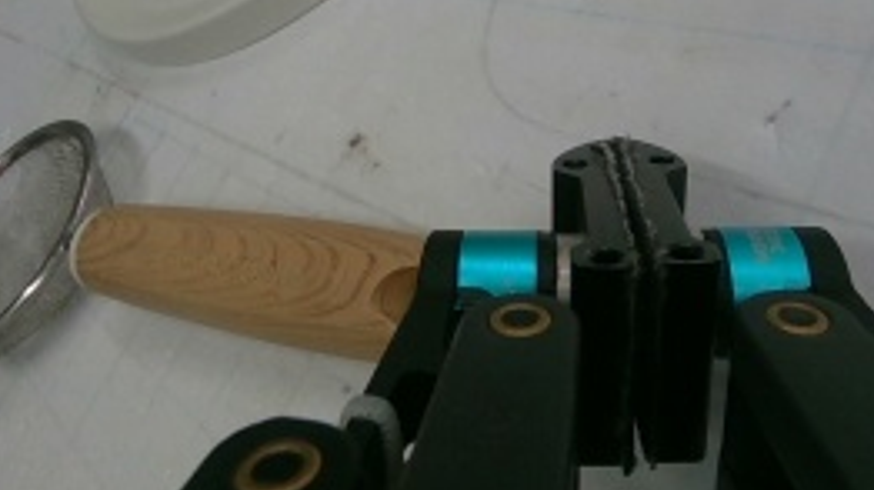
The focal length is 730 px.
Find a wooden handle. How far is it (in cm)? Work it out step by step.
Pixel: (278, 278)
Edges: (234, 330), (253, 215)
Size in the image = √((253 - 234)² + (330 - 215)²) = 117 px
Actual size ≈ 2.1 cm
Distance from the camera = focal length · actual size / size in the image = 730 · 2.1 / 117 = 13.1 cm
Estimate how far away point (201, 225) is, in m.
0.136
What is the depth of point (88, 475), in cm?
15.6
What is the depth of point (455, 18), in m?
0.154
